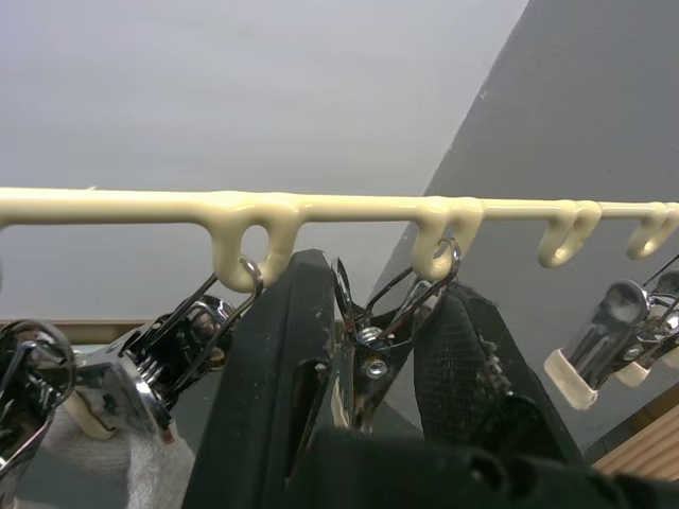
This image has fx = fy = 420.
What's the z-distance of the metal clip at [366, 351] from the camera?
Looks like 88 millimetres.
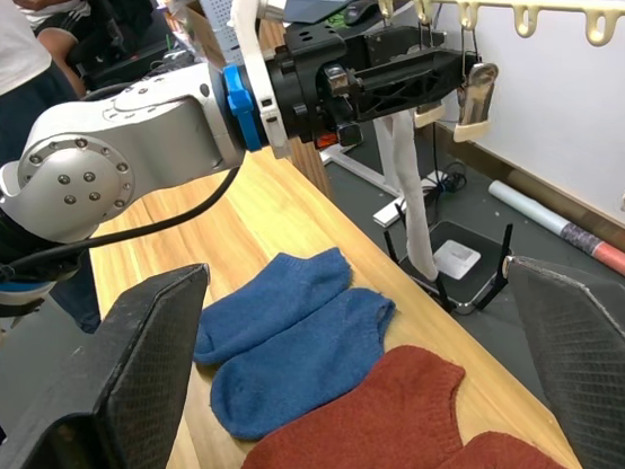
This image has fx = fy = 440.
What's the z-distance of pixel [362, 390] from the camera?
Looks like 341 millimetres.
